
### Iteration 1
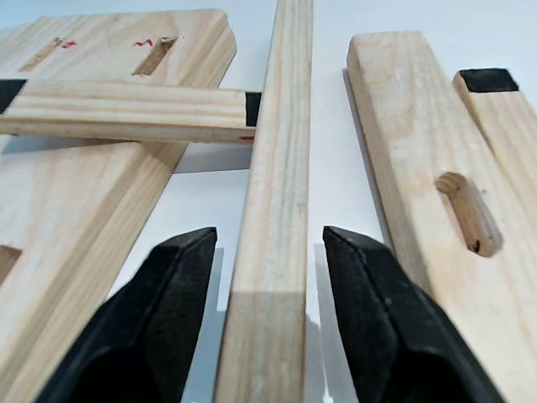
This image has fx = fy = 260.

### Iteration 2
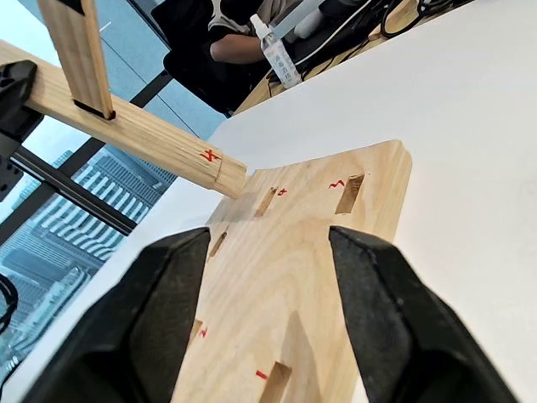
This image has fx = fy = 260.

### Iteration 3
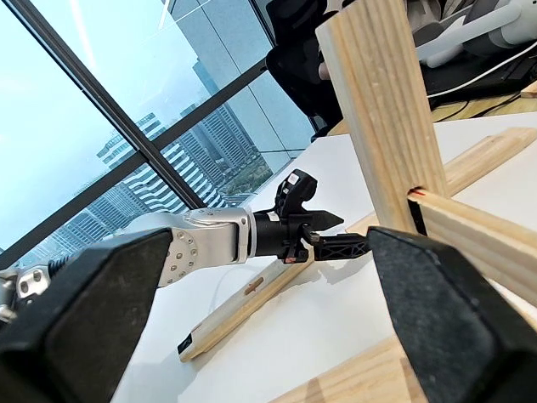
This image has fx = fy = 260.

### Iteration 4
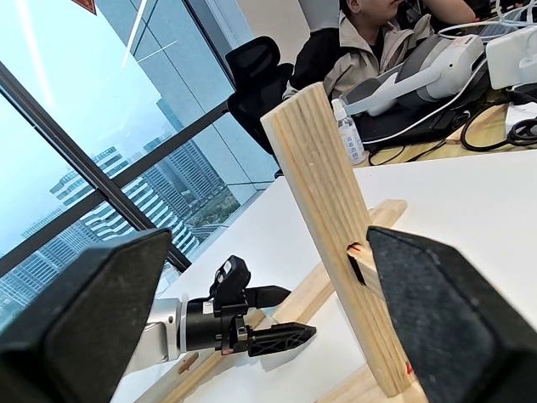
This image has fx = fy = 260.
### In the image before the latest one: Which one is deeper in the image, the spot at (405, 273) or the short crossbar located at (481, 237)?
the short crossbar located at (481, 237)

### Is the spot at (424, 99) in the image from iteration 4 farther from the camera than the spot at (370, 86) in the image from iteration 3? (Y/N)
Y

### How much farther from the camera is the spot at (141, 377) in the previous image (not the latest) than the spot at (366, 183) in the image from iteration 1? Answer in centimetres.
23.9 centimetres

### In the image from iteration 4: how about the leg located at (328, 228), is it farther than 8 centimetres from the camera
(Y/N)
Y

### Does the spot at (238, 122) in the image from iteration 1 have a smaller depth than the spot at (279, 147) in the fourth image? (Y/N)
Y

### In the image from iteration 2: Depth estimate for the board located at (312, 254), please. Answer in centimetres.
17.0 centimetres

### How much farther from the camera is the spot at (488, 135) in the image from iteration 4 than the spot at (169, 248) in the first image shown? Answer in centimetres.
34.2 centimetres

